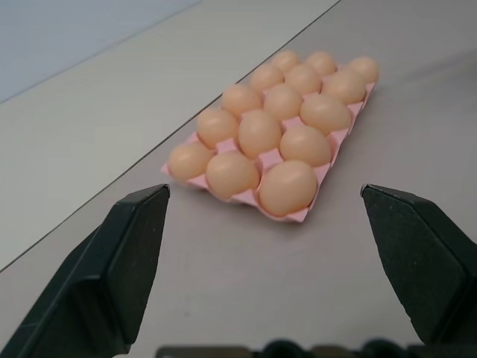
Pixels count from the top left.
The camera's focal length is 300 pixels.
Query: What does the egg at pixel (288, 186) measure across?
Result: Something like 4.5 cm.
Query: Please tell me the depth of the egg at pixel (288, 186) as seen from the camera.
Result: 21.2 cm from the camera.
